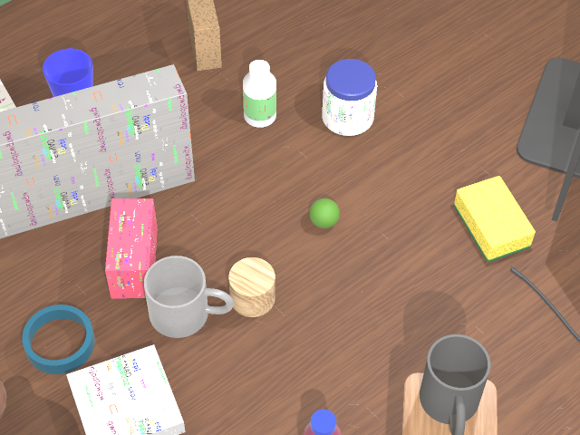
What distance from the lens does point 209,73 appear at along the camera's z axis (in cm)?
184.1

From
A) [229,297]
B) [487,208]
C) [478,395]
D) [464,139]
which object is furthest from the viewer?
[464,139]

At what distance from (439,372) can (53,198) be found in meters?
0.611

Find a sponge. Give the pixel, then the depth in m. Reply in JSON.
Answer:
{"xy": [494, 218], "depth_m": 1.638}

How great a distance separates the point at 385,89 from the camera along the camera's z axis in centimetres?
182.6

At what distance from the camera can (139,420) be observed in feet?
4.807

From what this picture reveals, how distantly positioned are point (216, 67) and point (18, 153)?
0.422 m

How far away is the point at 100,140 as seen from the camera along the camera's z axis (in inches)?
61.84

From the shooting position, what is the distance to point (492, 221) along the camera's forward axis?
5.364 ft

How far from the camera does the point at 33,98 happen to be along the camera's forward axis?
5.930 feet

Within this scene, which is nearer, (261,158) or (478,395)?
(478,395)

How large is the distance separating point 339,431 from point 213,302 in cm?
30.0

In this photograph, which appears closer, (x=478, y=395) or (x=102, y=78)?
(x=478, y=395)

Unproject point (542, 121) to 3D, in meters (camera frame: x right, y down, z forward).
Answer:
(0.382, -0.145, 1.779)

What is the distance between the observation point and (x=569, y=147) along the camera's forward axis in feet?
5.746

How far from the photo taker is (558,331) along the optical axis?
158.1cm

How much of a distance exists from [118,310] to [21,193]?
0.678ft

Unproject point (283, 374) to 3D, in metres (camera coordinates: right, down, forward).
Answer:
(-0.009, 0.206, 1.539)
